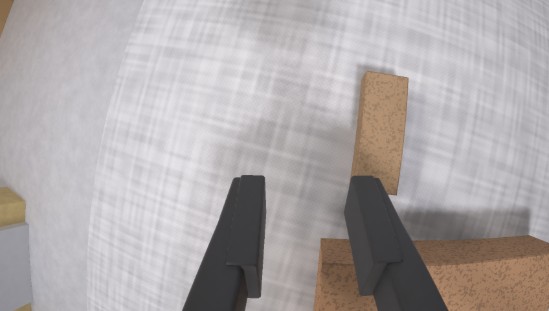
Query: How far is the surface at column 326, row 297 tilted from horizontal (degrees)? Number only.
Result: 0
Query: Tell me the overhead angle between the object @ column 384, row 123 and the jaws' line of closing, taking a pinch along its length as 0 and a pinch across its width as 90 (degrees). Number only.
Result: 83
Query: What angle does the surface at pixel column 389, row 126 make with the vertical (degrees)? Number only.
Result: 90
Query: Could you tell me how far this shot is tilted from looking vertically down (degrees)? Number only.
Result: 8
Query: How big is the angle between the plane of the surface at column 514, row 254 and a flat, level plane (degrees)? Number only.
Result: 89
